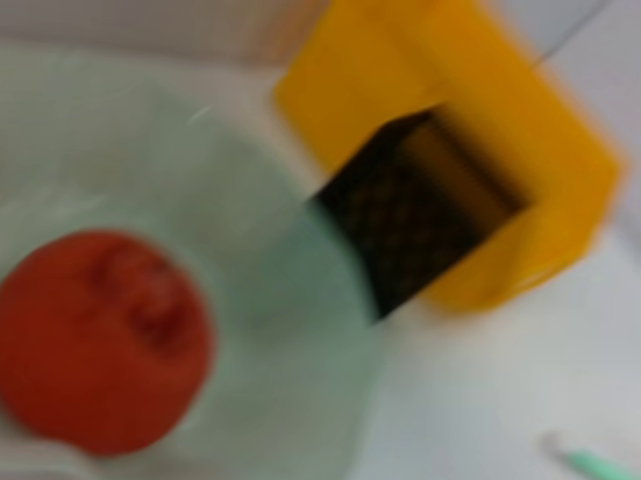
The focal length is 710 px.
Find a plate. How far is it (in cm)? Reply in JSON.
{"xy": [280, 291], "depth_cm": 34.9}
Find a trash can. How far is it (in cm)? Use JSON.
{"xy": [501, 105], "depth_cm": 51.9}
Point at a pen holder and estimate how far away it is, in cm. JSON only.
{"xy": [414, 221], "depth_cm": 35.5}
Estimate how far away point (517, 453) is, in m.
0.450
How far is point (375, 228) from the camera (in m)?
0.365
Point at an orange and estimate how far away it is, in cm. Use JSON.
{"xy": [94, 337], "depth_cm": 24.6}
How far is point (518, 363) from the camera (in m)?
0.521
